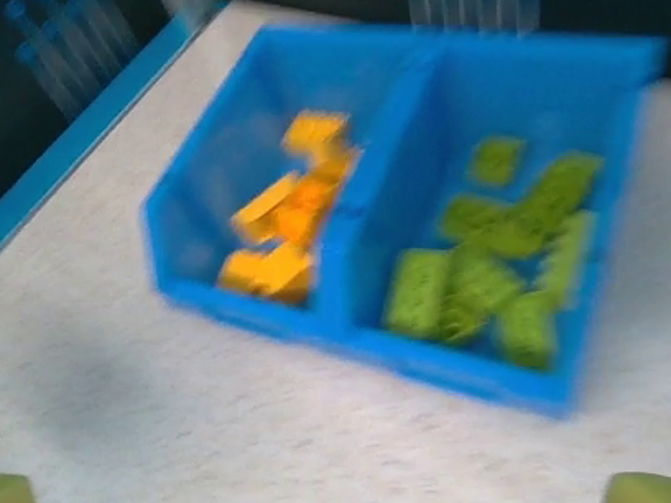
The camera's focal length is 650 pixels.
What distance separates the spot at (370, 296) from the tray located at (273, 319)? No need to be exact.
Looks like 70 mm.
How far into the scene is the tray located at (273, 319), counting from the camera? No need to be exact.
Roughly 447 mm from the viewpoint.
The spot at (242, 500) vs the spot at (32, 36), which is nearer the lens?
Looks like the spot at (242, 500).
